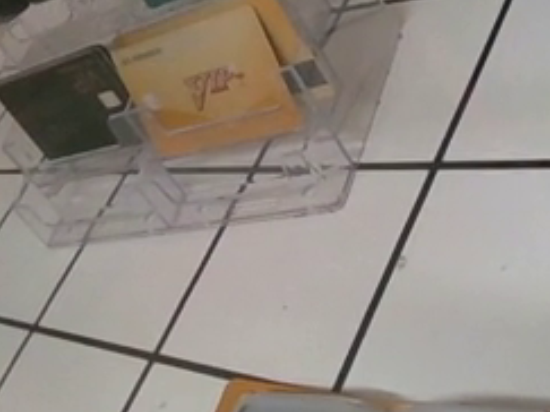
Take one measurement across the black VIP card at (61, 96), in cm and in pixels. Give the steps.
Actual span ≈ 5.0 cm
Opposite edges: (50, 64), (83, 153)
Span in pixels = √((83 − 50)² + (153 − 64)²) = 95 px
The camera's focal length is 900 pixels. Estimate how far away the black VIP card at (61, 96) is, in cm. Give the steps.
Distance = focal length × actual span ÷ span in pixels = 900 × 5.0 ÷ 95 = 47.4 cm
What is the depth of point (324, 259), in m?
0.35
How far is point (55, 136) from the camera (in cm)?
46.3
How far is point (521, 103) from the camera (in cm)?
33.3
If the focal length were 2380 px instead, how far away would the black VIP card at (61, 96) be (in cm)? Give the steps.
Distance = focal length × actual span ÷ span in pixels = 2380 × 5.0 ÷ 95 = 125.3 cm
